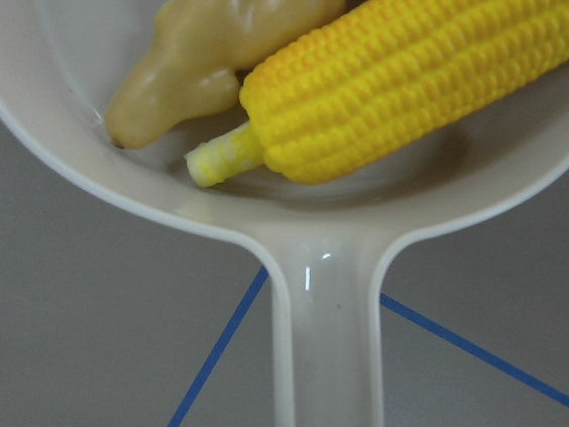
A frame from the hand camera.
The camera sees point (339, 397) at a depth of 5.1 in.
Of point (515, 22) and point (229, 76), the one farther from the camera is point (229, 76).
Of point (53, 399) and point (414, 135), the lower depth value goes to point (414, 135).
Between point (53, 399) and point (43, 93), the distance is 15.9 in.
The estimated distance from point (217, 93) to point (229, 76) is 0.3 in.
